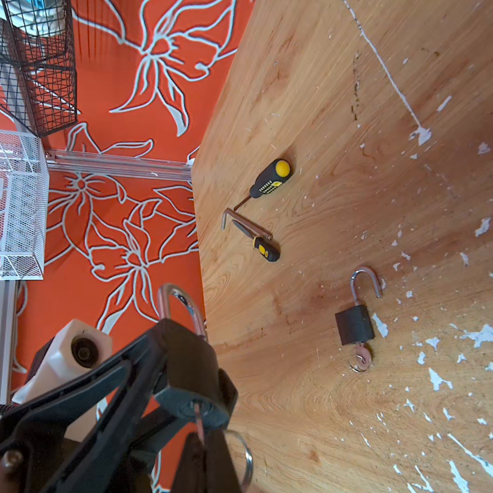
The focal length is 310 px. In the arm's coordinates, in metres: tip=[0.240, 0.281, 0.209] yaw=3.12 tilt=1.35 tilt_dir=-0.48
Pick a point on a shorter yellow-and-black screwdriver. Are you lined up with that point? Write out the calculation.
Shorter yellow-and-black screwdriver: at (265, 249)
Where the gripper would land if lowered straight down: (203, 446)
Gap right in the picture ≈ -0.298 m, after correcting for the viewing angle (in raw pixels, the point is right of the landing spot)
Gap up in the picture ≈ 0.065 m
Picture right, in the arm's axes = (cos(yaw), sin(yaw)) = (cos(3.12), sin(3.12)) = (-1.000, 0.022)
Picture up, in the arm's axes = (-sin(yaw), cos(yaw)) = (-0.022, -1.000)
Move = gap right × picture right + gap up × picture up = -0.298 × (-1.000, 0.022) + 0.065 × (-0.022, -1.000) = (0.297, -0.072) m
Goal = tip + move = (0.240, 0.281) + (0.297, -0.072) = (0.537, 0.209) m
Length of the move = √(0.297² + (-0.072)²) = 0.306 m
Lined up (within 0.02 m)? 0.306 ≥ 0.02, so no
